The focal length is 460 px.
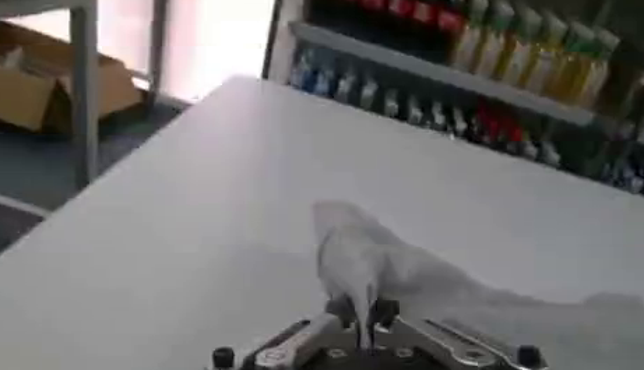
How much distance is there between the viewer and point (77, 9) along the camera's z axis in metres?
0.949

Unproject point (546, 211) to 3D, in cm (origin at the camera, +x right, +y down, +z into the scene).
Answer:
(24.0, 2.8, 48.3)

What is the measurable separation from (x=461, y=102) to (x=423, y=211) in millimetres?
1175

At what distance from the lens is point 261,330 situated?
257 millimetres

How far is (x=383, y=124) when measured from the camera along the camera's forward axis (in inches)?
22.56

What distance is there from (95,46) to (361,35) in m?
0.670

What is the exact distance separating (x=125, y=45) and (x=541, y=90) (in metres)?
1.706

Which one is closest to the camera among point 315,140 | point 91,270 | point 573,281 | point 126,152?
point 91,270

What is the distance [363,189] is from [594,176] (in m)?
1.100

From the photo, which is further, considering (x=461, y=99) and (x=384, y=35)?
(x=461, y=99)

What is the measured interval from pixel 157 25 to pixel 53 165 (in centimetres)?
72.4

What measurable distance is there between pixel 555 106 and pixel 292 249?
116.0 cm

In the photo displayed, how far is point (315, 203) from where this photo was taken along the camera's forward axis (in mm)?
376

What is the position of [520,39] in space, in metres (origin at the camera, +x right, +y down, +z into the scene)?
(0.533, -0.389, 1.225)

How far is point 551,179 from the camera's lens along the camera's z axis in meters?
0.561

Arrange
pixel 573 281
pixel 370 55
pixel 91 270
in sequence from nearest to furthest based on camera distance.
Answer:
pixel 91 270
pixel 573 281
pixel 370 55

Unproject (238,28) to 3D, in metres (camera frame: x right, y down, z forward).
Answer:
(-0.342, -0.641, 1.914)

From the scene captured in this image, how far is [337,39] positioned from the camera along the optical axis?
50.03 inches

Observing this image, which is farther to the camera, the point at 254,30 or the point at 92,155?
the point at 254,30

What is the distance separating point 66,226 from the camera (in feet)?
0.949

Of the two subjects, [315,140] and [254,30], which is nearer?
[315,140]

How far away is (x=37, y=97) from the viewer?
1.624m

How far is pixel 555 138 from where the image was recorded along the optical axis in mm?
1424
